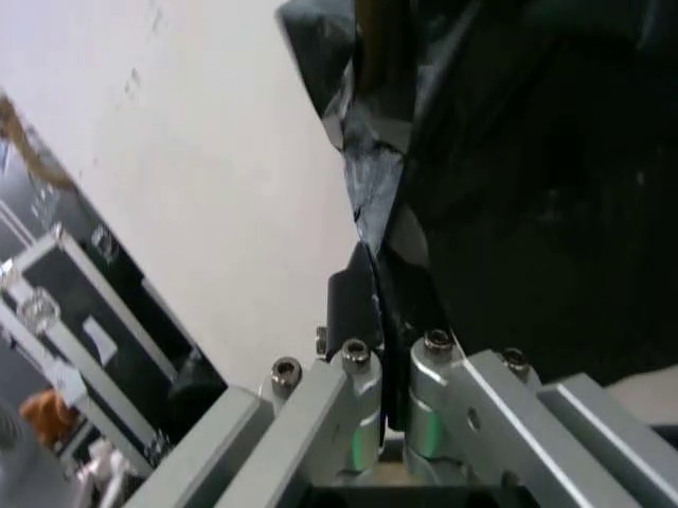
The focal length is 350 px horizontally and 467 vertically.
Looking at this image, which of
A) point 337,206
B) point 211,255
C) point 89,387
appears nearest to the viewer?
point 337,206

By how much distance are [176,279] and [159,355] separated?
1.822ft

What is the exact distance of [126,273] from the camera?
4.584 feet

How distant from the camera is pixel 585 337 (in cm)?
34.2

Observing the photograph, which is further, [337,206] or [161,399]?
[161,399]

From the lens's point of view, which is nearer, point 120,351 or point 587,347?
point 587,347

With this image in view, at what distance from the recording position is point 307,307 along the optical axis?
22.76 inches

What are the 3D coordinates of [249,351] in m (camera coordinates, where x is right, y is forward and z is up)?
(-0.182, 0.730, -0.149)

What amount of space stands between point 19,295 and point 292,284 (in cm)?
89.0

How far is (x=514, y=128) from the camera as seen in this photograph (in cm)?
29.0

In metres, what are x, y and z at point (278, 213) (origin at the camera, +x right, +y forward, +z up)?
(-0.084, 0.508, 0.049)

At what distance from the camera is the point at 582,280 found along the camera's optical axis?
1.049 feet

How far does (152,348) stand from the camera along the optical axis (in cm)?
114.9

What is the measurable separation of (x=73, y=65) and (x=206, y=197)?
0.857ft

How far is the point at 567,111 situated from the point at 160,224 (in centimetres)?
64.2

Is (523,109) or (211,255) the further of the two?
(211,255)

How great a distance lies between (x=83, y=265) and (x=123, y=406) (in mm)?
352

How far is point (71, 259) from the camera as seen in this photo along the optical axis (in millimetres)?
1038

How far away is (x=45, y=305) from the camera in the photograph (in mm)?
980

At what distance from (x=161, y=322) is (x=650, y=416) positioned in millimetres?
1278

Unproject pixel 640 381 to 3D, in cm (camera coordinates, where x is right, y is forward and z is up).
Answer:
(34.5, 38.6, -10.5)

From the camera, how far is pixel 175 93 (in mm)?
487

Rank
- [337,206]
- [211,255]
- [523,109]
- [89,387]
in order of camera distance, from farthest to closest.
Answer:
[89,387] > [211,255] > [337,206] > [523,109]
